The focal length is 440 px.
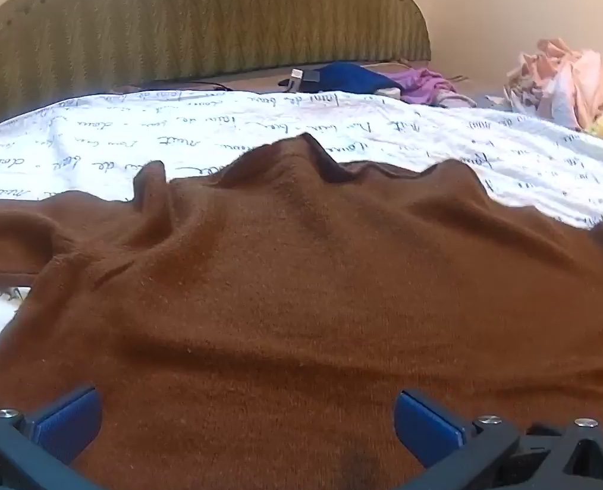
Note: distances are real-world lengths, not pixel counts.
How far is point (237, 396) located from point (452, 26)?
2337 mm

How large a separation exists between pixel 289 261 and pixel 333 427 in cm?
12.3

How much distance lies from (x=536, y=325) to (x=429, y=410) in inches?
6.17

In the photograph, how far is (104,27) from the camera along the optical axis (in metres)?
0.879

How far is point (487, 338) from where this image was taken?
0.222 m

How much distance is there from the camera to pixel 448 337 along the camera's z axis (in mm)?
221

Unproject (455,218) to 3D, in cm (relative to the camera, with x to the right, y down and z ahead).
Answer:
(12.2, -2.2, 33.7)

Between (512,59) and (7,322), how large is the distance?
88.70 inches

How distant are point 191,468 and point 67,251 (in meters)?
0.156

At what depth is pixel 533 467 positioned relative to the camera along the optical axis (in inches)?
3.23

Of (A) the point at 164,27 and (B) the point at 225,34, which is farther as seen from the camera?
(B) the point at 225,34

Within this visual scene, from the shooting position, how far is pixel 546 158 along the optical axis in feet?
1.755

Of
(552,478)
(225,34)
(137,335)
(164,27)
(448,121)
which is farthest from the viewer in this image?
(225,34)

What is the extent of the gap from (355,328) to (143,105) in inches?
19.53

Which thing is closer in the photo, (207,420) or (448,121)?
(207,420)

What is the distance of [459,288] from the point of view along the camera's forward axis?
0.260 meters

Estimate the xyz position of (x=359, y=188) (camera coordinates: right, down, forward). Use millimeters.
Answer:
(49, -48, 372)

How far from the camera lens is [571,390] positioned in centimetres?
18.9

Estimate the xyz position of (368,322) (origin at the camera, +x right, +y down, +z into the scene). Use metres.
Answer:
(0.035, 0.039, 0.226)

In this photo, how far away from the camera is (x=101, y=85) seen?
0.932 meters

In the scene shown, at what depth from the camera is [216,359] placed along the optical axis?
0.622ft

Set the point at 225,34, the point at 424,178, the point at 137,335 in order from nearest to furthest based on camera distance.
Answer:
1. the point at 137,335
2. the point at 424,178
3. the point at 225,34

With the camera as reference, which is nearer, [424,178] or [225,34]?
[424,178]
